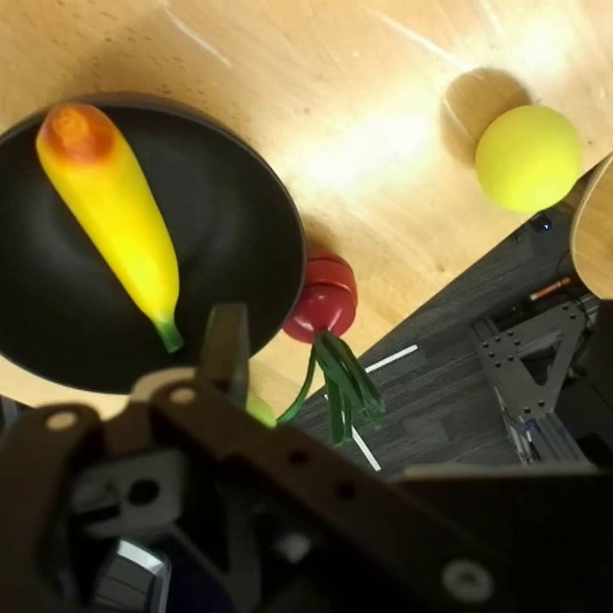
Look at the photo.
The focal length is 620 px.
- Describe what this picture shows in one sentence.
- A dark gripper reaches over a light wooden table where a long yellow, banana-like object lies in a black bowl, with a red object with green strands and a yellow ball nearby.
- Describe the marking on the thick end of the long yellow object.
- A reddish-orange patch
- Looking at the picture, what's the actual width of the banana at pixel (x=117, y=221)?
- 3.4 cm
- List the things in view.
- In view are a black bowl, a long yellow banana-like object, a yellow ball, a red object with green strands, a wooden table, a dark gripper and a grey metal bracket.
